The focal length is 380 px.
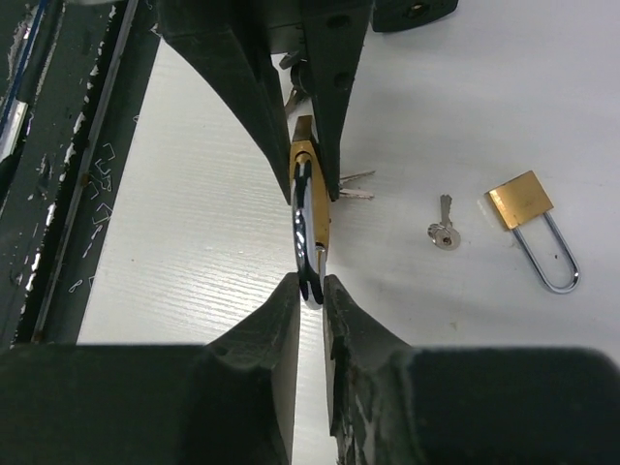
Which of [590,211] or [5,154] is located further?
[5,154]

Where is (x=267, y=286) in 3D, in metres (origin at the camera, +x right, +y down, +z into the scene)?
(-0.029, 0.031, 0.242)

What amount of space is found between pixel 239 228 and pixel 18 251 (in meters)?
0.16

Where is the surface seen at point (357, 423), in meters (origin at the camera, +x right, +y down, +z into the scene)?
(0.007, 0.030, 0.060)

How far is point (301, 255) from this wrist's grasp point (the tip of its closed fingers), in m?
0.01

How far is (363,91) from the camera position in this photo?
254 millimetres

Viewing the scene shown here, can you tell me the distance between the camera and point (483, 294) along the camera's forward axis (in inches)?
8.86

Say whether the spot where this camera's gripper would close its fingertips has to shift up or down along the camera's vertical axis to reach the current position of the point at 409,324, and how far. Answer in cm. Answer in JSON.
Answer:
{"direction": "down", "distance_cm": 3.4}

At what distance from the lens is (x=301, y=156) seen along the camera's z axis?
0.17 m

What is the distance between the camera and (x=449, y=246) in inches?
9.03

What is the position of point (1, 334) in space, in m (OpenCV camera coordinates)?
(-0.214, 0.067, 0.257)

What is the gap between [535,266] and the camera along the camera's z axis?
22.3 cm

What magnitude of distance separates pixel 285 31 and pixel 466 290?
17.1 cm

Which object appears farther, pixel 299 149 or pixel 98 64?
pixel 98 64

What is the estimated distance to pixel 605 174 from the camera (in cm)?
22.7

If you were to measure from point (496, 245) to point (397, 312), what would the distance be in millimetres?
72

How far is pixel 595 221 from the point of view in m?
0.22

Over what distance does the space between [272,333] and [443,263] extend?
0.17 meters

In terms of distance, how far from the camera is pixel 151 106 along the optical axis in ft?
0.90

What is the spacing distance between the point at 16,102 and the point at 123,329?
19.5 centimetres

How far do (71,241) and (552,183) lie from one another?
335 mm

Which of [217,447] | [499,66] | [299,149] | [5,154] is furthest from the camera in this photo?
[5,154]

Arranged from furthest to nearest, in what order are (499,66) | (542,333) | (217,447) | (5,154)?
1. (5,154)
2. (499,66)
3. (542,333)
4. (217,447)

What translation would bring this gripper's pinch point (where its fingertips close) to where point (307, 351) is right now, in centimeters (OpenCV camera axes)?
(-0.3, 5.1, 8.3)

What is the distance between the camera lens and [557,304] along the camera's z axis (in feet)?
0.72

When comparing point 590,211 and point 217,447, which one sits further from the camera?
point 590,211

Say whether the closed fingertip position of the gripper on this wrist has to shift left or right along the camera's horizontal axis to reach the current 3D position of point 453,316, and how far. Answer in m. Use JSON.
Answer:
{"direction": "right", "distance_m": 0.084}
